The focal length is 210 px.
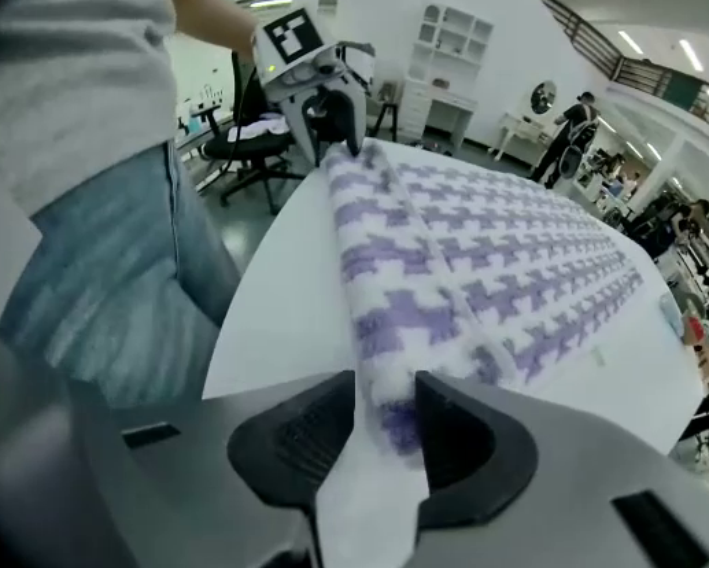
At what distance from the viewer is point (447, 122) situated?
2888mm

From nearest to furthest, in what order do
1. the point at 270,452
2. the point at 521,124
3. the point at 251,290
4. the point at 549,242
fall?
the point at 270,452 → the point at 251,290 → the point at 549,242 → the point at 521,124

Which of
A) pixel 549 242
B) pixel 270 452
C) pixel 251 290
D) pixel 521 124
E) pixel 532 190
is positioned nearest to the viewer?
pixel 270 452

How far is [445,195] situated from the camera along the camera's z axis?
252 mm

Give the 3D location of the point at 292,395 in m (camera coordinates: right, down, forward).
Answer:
(-0.027, 0.047, 0.083)

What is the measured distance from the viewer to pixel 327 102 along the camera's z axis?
234 mm

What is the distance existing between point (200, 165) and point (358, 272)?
2.771 m

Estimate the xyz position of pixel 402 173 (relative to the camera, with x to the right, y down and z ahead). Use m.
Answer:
(0.067, -0.161, 0.272)

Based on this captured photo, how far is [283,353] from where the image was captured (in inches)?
5.53

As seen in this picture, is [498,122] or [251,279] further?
[498,122]

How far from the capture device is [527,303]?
16.8 centimetres

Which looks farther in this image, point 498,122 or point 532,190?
point 498,122

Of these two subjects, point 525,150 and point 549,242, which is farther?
point 525,150

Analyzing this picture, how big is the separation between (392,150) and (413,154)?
0.125ft

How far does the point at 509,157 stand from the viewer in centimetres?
285.5

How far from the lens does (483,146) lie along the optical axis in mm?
2923

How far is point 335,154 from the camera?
26.6 cm

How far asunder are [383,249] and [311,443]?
149 mm

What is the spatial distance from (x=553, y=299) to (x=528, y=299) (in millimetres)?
44

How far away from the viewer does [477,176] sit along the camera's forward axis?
30.1cm

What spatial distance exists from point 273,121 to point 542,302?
2.341 metres

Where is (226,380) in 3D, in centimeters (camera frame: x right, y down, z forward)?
(-9.4, 7.0, 13.5)

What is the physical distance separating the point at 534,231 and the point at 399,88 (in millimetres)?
3997
